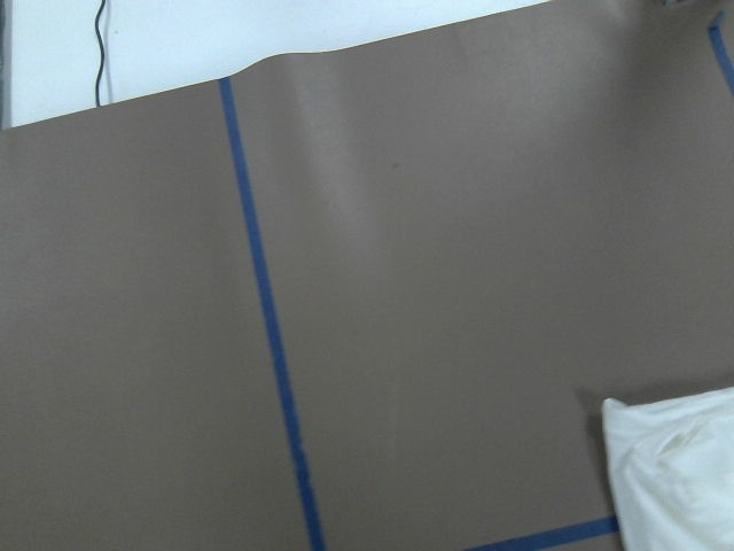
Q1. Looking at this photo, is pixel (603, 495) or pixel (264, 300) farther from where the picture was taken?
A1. Pixel (264, 300).

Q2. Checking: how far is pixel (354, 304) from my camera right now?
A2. 40.8 centimetres.

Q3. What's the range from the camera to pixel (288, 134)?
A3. 44.8 centimetres.

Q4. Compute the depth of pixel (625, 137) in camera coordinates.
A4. 41.5 centimetres.

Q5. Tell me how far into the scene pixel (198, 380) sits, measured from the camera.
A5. 40.9 centimetres.

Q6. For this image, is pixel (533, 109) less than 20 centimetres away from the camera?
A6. Nope.

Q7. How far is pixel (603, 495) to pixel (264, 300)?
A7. 27.8 centimetres.

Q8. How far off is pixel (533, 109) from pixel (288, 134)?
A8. 20.1 centimetres.

